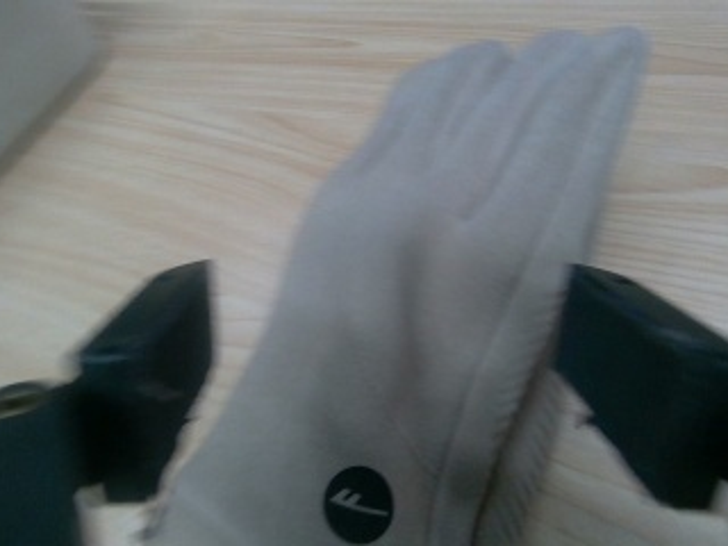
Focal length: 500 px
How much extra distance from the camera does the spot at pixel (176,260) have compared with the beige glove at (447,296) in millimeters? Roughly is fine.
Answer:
73
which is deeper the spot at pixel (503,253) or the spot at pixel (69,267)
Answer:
spot at pixel (69,267)
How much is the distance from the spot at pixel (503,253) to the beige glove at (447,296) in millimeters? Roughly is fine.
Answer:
18
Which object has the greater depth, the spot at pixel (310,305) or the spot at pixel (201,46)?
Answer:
spot at pixel (201,46)
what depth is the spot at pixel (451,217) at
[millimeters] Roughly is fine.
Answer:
138
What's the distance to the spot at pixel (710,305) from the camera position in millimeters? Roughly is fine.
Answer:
150
